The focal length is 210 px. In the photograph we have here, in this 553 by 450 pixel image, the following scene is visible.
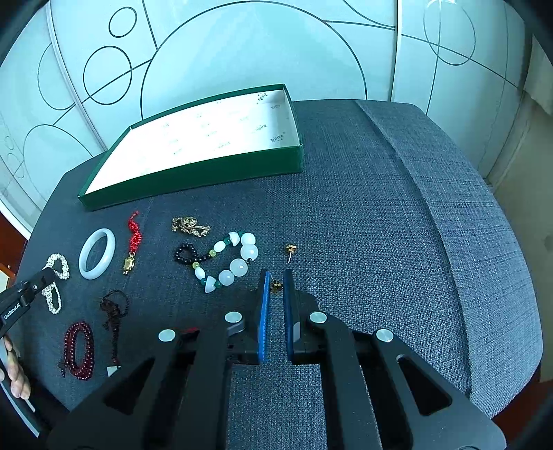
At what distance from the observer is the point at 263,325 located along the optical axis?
0.231ft

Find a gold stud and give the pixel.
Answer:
(275,286)

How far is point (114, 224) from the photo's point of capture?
0.218m

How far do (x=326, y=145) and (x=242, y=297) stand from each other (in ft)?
0.666

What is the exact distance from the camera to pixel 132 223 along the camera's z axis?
20.4 centimetres

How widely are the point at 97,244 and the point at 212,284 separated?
18.8cm

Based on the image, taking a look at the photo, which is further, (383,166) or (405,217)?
(383,166)

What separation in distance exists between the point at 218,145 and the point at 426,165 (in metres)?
0.281

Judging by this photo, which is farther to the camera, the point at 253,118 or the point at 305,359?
the point at 253,118

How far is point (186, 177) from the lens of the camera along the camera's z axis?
21.6cm

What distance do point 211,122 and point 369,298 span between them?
34.8 cm

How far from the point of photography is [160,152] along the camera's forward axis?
29.8 cm

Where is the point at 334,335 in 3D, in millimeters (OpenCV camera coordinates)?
(19, 35, 60)

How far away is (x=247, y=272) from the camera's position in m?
0.166

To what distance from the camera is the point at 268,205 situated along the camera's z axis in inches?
8.00

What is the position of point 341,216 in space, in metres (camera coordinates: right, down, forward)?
(0.059, -0.008, 0.186)

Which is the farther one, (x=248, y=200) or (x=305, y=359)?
(x=248, y=200)

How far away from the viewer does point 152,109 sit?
36.1 cm
